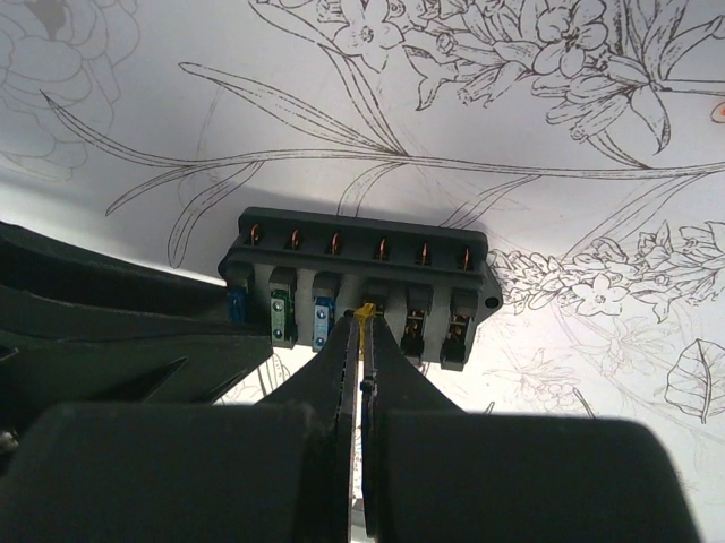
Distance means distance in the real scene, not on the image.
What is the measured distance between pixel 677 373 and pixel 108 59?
0.840 ft

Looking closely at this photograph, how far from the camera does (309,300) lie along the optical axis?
0.160 metres

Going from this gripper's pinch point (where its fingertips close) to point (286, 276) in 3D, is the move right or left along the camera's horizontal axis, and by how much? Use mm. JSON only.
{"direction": "left", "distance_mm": 22}

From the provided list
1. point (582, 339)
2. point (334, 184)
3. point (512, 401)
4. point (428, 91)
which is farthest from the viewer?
point (512, 401)

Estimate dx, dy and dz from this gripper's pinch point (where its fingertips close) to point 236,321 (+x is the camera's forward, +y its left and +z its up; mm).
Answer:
(10, 41, 1)

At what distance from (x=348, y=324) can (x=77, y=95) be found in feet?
0.428

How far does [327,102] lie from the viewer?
0.151 m

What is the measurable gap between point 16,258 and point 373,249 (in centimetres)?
10.8

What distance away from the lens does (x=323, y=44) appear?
0.142 m

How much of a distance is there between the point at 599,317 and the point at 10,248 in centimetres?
20.4

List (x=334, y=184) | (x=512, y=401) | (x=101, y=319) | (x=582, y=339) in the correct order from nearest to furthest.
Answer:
(x=101, y=319), (x=334, y=184), (x=582, y=339), (x=512, y=401)

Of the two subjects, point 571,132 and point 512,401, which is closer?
point 571,132

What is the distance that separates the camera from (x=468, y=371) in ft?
0.667

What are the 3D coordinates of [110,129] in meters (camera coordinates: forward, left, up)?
(0.165, 0.096, 0.054)

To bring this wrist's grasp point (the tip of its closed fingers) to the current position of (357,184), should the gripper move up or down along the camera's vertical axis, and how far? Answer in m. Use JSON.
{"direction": "up", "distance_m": 0.051}

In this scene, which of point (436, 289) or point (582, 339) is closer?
point (436, 289)

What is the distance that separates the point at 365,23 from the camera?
0.452 feet

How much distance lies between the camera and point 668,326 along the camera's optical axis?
179 mm

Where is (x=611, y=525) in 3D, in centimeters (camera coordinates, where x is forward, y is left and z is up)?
(2.9, -1.6, -1.7)

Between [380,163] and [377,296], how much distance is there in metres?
0.048

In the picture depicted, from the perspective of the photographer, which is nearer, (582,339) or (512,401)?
(582,339)

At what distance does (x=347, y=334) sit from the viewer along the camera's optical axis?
122mm

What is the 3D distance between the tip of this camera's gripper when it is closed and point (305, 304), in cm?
2.1

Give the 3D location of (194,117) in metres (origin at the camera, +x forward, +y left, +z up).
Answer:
(0.159, 0.062, 0.056)

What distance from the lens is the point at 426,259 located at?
16.1cm

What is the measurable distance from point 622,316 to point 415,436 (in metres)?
0.177

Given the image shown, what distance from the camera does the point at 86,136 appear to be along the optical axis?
0.167 metres
